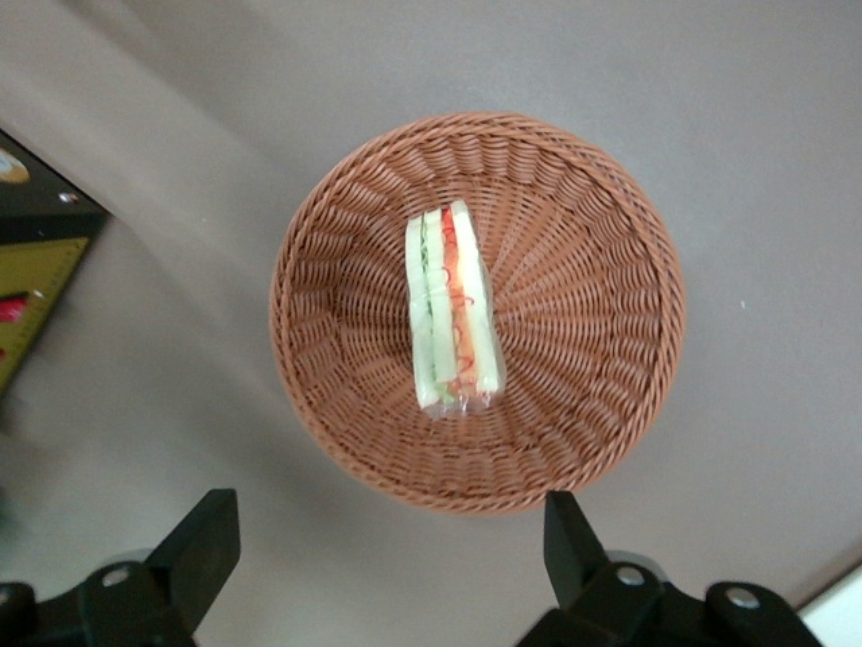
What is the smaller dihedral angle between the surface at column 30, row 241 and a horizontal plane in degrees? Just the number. 90
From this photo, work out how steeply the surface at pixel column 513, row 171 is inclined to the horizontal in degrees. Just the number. 59
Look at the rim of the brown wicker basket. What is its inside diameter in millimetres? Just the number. 274
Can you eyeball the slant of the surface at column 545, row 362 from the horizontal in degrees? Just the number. 2
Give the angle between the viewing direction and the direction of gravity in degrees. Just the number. 15
